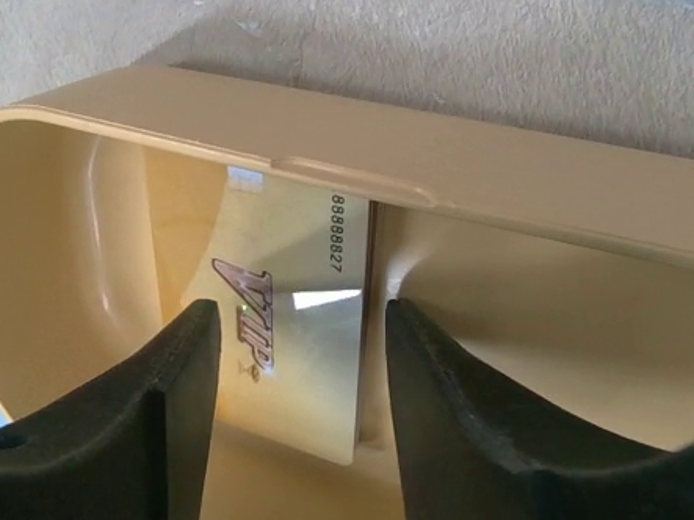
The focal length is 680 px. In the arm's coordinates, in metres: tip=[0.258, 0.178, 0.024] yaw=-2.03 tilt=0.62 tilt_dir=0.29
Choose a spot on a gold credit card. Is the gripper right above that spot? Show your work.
Gold credit card: at (267, 232)
Going straight down, the gripper lands at: (306, 310)
Offset right in the image ≈ -0.009 m
Offset up in the image ≈ 0.018 m
Image right, in the arm's axes = (cos(yaw), sin(yaw)) = (cos(-2.03), sin(-2.03)) = (-0.443, -0.896)
Image up, in the arm's axes = (-sin(yaw), cos(yaw)) = (0.896, -0.443)
Move = offset right · image right + offset up · image up = -0.009 · (-0.443, -0.896) + 0.018 · (0.896, -0.443) = (0.020, 0.000) m
Goal = tip + move = (0.258, 0.178) + (0.020, 0.000) = (0.278, 0.178) m
Length of the move = √(0.020² + 0.000²) = 0.02000 m
Lined up (within 0.02 m)? 0.02000 ≥ 0.02, so no
